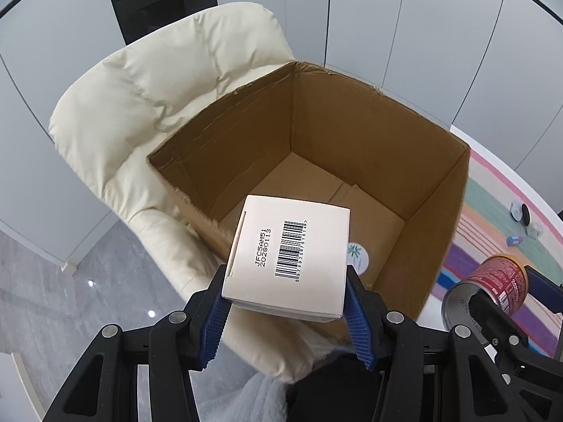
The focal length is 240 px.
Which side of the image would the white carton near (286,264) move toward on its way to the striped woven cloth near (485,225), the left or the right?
right
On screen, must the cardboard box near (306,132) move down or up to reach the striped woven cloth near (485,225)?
down
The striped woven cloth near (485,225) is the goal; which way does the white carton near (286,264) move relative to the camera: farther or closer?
farther
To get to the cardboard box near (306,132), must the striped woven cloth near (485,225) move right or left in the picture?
left
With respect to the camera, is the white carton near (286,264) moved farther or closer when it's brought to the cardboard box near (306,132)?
farther
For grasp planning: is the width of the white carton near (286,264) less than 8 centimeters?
Yes.
